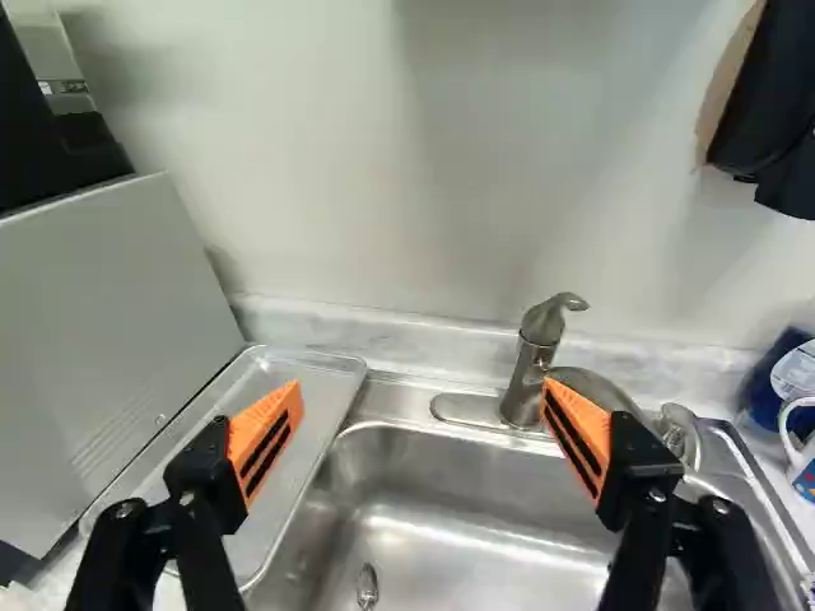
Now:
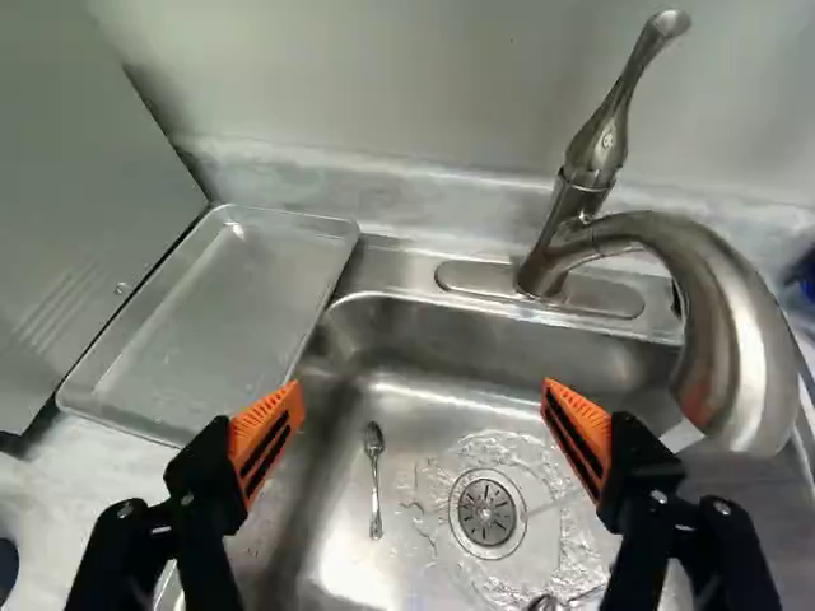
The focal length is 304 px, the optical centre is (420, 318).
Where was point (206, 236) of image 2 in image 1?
[237, 371]
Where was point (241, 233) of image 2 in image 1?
[266, 368]
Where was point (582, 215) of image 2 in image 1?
[541, 363]
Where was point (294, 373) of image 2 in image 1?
[301, 504]
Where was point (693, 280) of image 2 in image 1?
hidden
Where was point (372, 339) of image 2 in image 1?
[373, 470]
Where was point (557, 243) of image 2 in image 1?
[526, 383]
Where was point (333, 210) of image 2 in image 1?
[346, 350]
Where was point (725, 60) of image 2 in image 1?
[625, 257]
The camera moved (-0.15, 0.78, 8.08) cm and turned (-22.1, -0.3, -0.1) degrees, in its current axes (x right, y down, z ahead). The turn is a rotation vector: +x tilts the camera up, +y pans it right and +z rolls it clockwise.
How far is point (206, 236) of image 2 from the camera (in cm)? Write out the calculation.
Same point in image 1: (237, 371)
Lens distortion: small
Without the rotation = (237, 371) rotated by (22.1, 0.3, 0.1) degrees = (238, 252)
Parallax in x = 238 - 206 = 32 px
Pixels from centre = 238 - 420 = -182 px
Depth = (focal length * move right - pixels from centre * move ahead) / parallax = (304 * (-0.15) - (-182) * 8.08) / 32 = (-45.6 - (-1470.56)) / 32 = 1424.96 / 32 = 44.5 cm
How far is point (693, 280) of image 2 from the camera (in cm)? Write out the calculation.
Same point in image 1: hidden, so can't triangulate
Depth ≈ 15.4 cm
